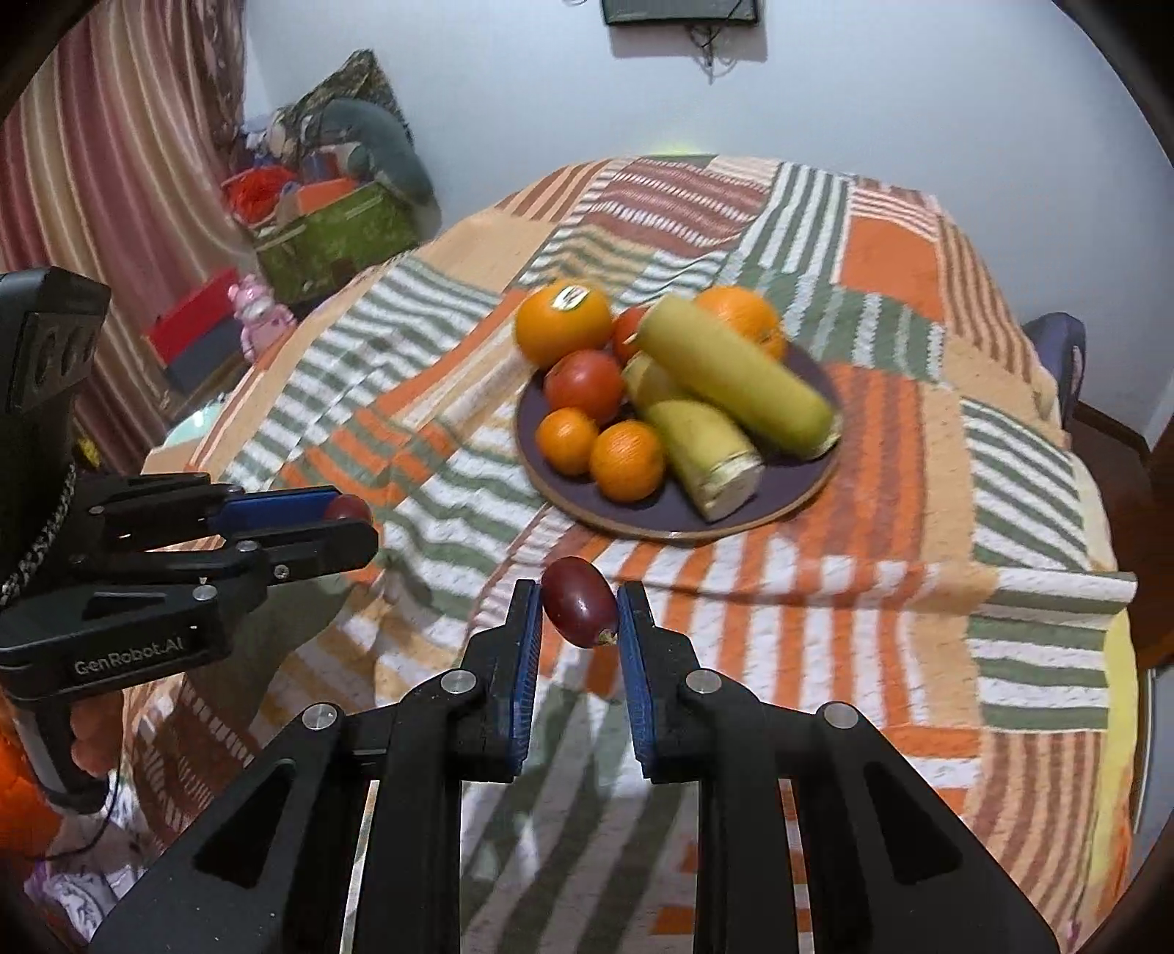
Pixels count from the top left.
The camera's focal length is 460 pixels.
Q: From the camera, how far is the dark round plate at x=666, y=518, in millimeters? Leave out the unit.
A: 209
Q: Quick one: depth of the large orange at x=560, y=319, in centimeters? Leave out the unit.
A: 24.9
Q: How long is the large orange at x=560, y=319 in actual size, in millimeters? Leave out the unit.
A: 60
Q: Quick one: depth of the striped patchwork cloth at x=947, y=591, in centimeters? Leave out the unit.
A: 14.0
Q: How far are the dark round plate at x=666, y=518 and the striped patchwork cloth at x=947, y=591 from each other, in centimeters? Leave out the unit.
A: 13.8
